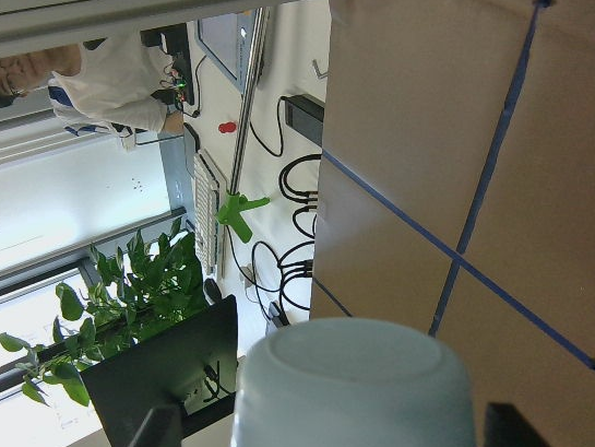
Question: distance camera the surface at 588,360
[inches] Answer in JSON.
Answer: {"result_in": 17.2}

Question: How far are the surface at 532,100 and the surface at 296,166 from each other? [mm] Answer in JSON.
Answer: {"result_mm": 482}

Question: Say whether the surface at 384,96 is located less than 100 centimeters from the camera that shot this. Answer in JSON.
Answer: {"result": true}

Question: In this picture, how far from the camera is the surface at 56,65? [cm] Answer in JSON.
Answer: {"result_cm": 133.8}

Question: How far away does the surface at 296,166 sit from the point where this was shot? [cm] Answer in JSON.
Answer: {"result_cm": 84.5}

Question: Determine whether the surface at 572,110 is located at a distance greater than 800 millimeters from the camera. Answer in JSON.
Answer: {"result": false}

